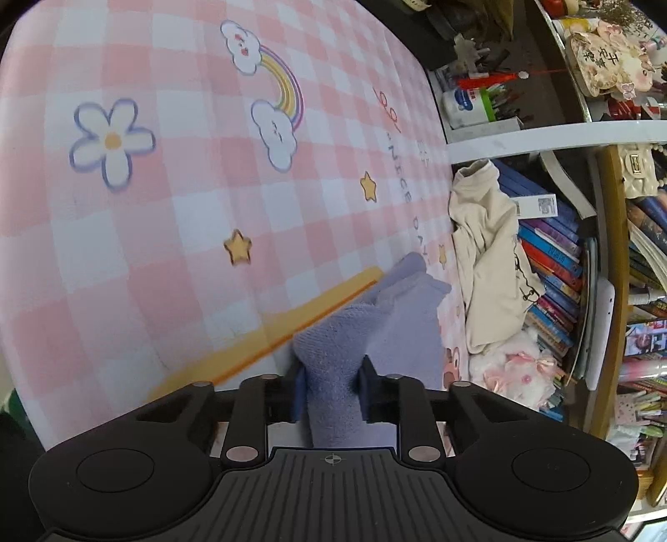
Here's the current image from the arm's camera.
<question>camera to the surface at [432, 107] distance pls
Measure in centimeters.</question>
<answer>I'd estimate 45.4 cm.</answer>
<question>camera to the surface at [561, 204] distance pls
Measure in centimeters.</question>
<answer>I'd estimate 47.3 cm.</answer>
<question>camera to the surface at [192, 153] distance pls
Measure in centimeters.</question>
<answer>I'd estimate 11.5 cm.</answer>
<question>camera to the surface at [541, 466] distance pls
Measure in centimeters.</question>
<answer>I'd estimate 4.7 cm.</answer>
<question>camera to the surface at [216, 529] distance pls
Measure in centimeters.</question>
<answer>I'd estimate 3.7 cm.</answer>
